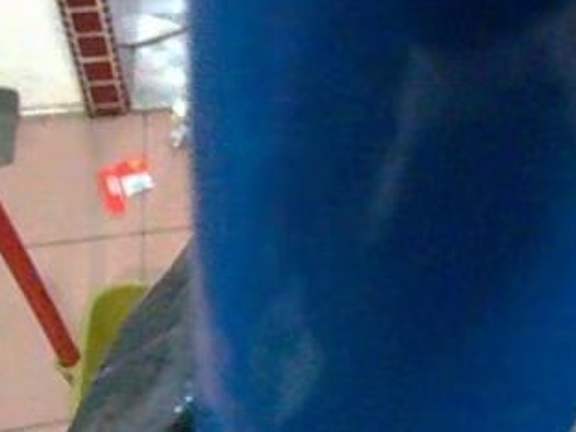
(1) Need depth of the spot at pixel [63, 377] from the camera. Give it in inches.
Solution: Around 40.9 inches.
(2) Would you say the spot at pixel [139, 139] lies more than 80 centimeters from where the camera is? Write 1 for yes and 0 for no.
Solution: 1
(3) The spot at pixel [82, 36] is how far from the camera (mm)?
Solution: The camera is 1231 millimeters from the spot at pixel [82, 36].
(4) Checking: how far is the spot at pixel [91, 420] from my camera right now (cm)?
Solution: I'd estimate 6.6 centimeters.
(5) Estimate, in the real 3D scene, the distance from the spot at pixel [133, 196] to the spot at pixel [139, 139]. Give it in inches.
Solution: Best guess: 5.0 inches.
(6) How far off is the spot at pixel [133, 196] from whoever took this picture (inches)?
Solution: The depth is 48.1 inches.
